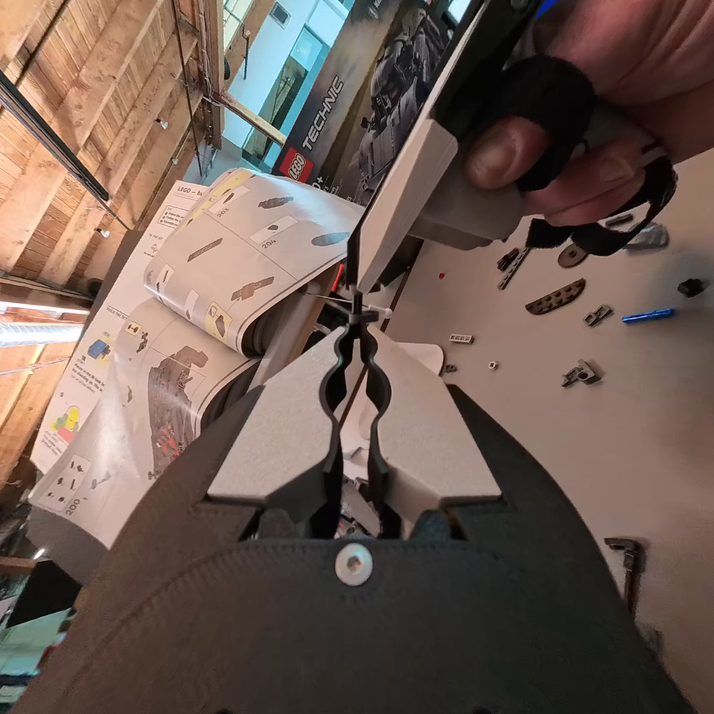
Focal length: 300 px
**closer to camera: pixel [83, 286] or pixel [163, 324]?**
pixel [163, 324]

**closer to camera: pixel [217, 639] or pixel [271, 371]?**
pixel [217, 639]

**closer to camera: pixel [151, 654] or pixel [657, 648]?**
pixel [151, 654]

